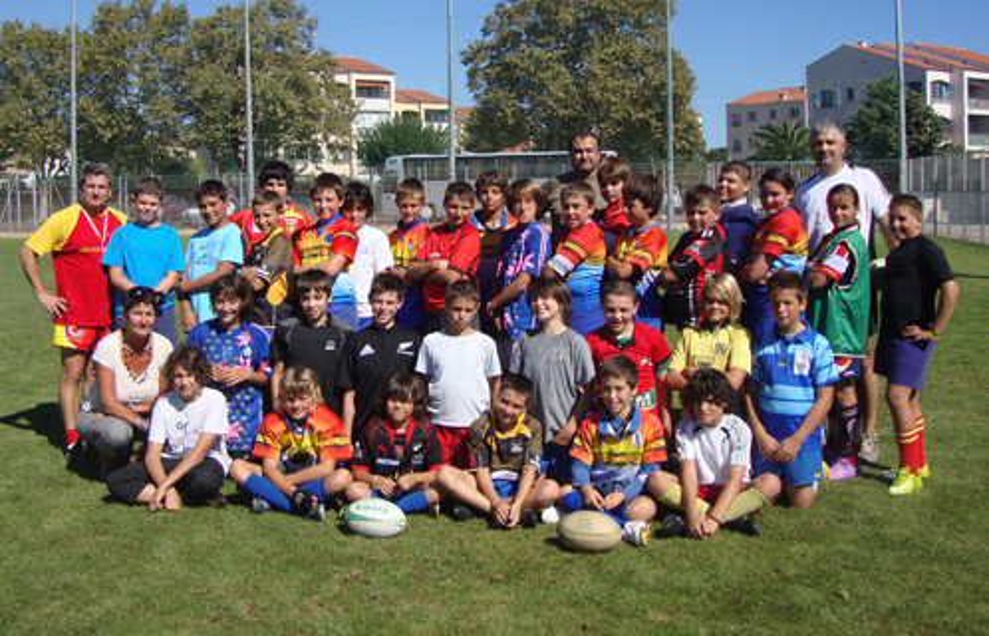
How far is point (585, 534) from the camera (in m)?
3.941
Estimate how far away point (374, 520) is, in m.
4.184
